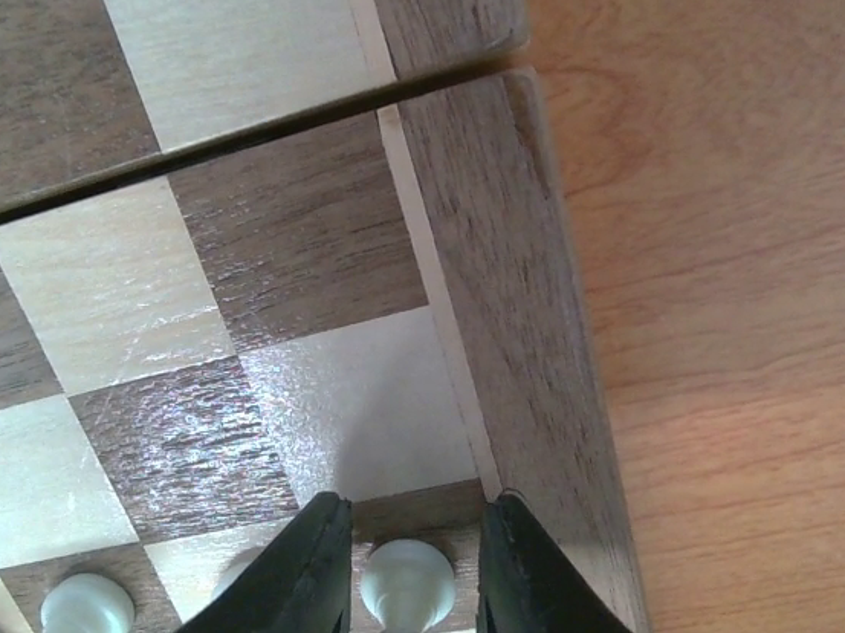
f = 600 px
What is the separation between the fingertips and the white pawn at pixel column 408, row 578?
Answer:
The gap is 0.8 centimetres.
